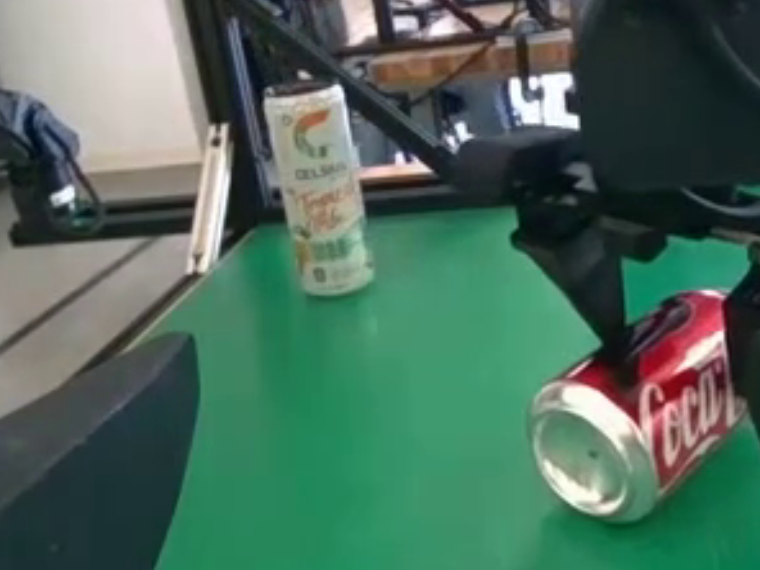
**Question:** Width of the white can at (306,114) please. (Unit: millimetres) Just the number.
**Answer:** 57

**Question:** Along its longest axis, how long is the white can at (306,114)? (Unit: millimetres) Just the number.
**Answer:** 158

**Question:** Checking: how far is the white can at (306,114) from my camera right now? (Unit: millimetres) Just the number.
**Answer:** 597

